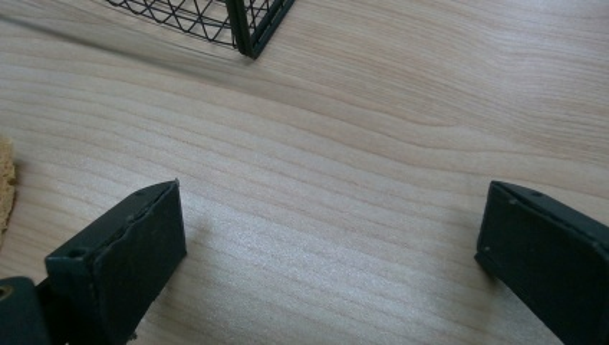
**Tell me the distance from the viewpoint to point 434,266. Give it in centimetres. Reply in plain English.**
The range from the camera to point 434,266 is 9.4 centimetres.

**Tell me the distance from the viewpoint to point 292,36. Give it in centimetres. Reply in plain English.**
The range from the camera to point 292,36 is 14.0 centimetres.

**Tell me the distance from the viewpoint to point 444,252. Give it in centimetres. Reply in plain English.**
The range from the camera to point 444,252 is 9.6 centimetres.

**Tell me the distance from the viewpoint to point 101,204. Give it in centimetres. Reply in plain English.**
The range from the camera to point 101,204 is 10.4 centimetres.

